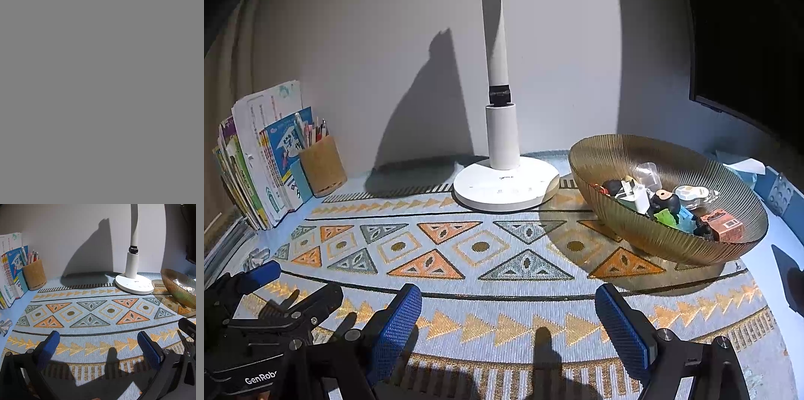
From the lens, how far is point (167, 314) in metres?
0.20

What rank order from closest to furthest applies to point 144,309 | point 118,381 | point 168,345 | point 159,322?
point 118,381, point 168,345, point 159,322, point 144,309

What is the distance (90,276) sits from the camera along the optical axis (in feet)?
1.30

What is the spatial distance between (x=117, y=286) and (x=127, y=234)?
23.9 centimetres

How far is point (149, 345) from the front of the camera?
7.4 cm

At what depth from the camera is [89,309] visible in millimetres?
232

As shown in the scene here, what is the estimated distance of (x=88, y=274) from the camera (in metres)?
0.41

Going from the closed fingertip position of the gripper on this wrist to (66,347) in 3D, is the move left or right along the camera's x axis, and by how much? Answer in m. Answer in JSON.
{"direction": "left", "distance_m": 0.056}

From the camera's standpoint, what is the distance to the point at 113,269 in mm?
402

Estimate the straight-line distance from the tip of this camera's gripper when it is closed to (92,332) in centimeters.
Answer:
5.2

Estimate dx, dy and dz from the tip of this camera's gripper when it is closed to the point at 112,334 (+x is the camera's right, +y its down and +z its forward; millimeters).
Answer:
(29, 25, 40)

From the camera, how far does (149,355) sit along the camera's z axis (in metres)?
0.07

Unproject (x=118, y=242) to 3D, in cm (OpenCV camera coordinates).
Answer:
(8.6, -25.2, 32.5)

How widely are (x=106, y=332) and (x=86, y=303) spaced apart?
10.5 cm

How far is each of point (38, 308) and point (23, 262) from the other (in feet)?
0.81

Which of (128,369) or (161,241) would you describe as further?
(161,241)

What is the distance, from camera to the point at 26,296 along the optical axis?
29.8 centimetres

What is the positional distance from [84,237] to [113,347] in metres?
0.39

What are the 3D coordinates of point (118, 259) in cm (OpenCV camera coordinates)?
(9.1, -19.0, 37.2)

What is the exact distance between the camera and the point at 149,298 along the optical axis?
0.868ft

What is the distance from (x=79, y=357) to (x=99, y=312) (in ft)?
0.39

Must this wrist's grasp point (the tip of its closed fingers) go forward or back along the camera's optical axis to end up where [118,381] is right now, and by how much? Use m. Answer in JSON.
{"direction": "back", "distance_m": 0.032}

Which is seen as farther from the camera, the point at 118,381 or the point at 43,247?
the point at 43,247

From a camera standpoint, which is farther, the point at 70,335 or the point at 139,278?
the point at 139,278

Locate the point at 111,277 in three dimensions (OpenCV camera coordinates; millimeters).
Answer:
(57, -105, 387)

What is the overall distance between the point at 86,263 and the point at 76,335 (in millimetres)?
313

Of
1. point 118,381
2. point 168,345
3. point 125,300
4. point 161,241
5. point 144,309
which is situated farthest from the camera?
point 161,241
